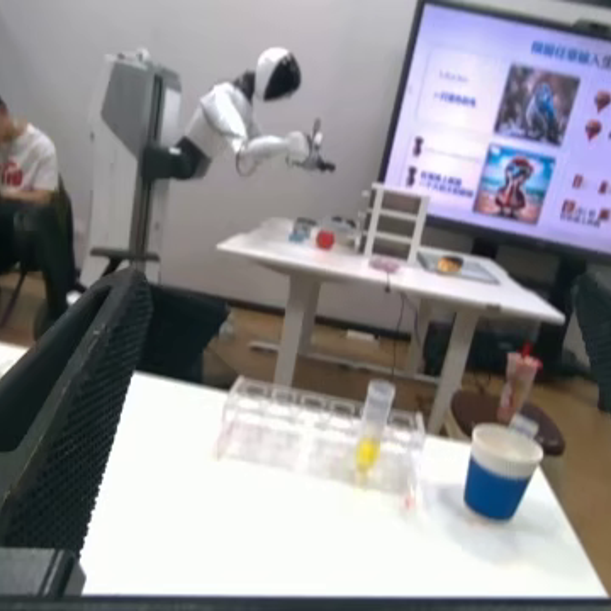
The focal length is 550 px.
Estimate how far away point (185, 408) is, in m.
0.751
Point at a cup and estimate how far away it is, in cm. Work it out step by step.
Location: (504, 452)
Opposite edges: (474, 511), (514, 431)
Span in the image = sqrt((514 - 474)^2 + (511 - 431)^2) = 89 px
Physical span ≈ 10.2 cm
Distance = focal length * physical span / span in the image = 550 * 10.2 / 89 = 63.0 cm
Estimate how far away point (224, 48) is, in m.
3.250
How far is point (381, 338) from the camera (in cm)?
360.7
